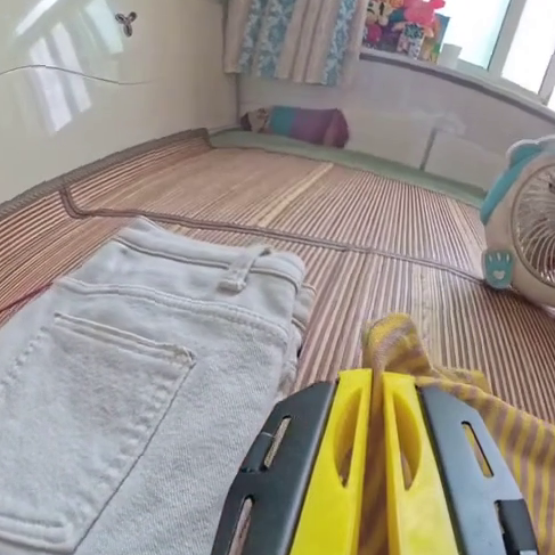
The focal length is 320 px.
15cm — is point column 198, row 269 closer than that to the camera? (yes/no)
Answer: no
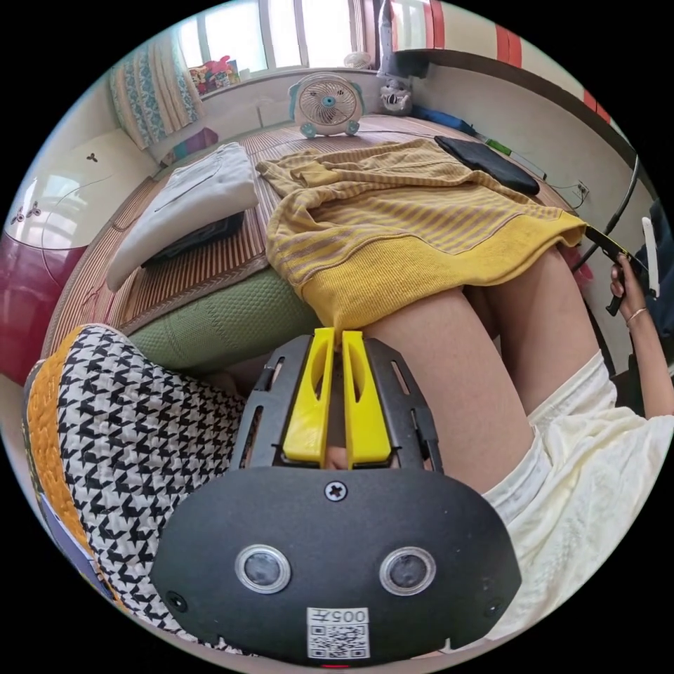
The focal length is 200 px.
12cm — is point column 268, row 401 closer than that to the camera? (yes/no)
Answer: yes
